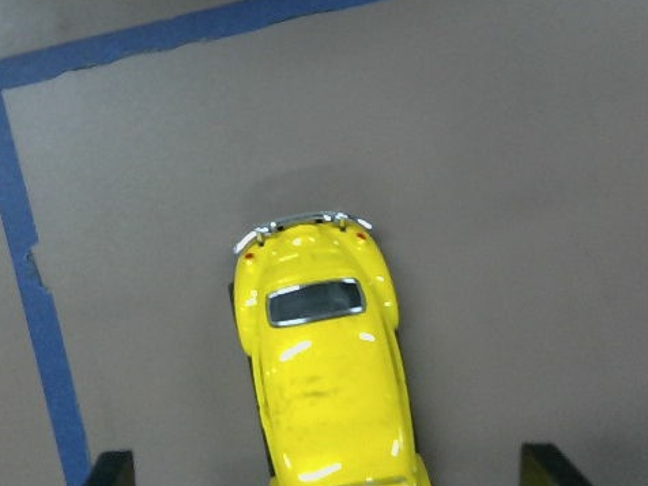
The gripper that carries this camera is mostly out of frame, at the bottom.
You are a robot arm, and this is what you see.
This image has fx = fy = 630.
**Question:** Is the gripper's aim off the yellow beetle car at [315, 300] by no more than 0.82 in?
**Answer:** Nope.

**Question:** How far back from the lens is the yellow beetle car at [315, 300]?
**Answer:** About 6.7 in.

